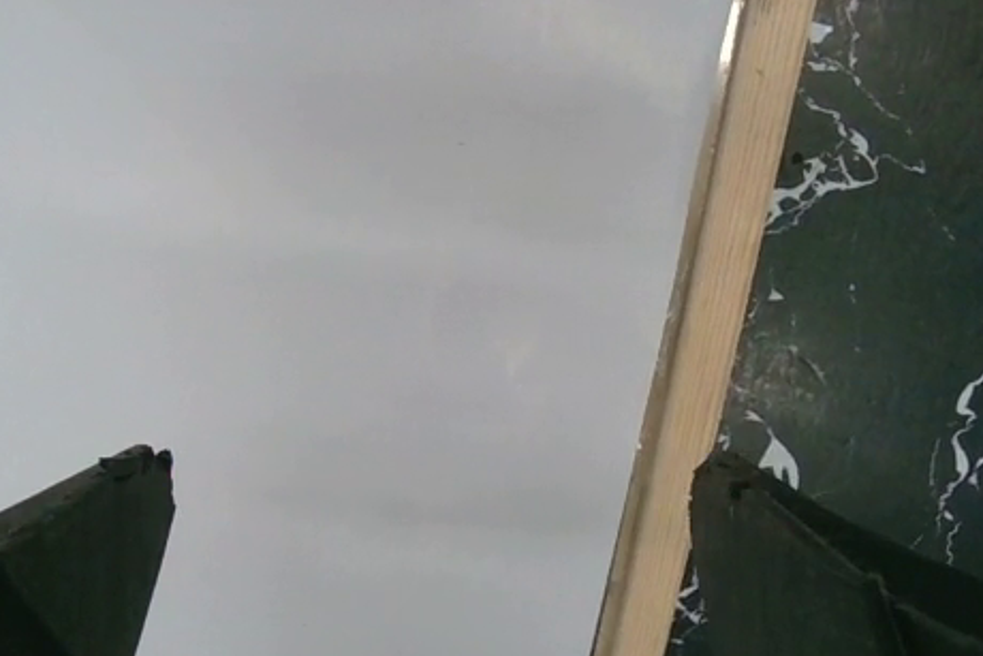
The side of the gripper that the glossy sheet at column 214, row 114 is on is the left.
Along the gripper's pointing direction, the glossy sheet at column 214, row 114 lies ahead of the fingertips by 153 millimeters.
